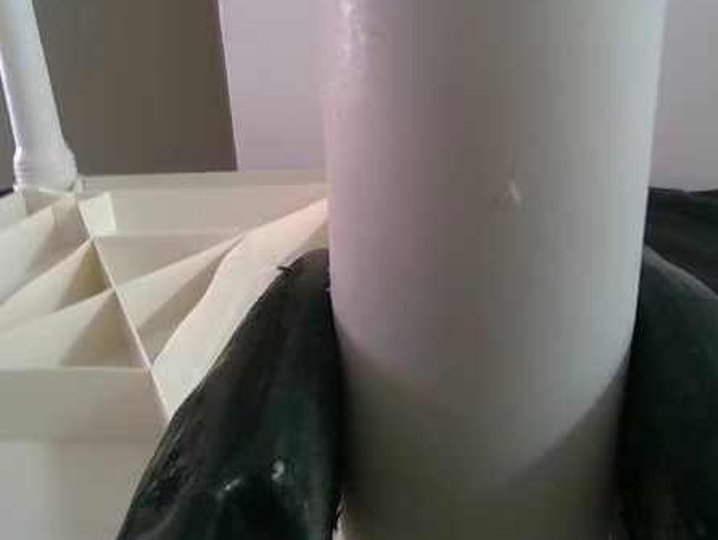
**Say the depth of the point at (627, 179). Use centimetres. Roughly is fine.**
roughly 6 centimetres

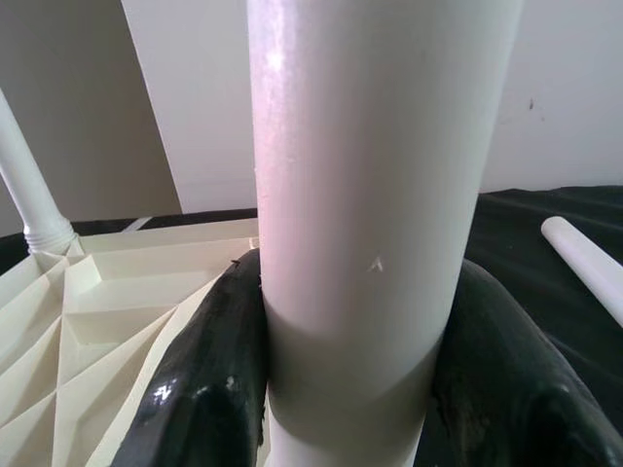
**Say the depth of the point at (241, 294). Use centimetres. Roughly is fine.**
roughly 7 centimetres

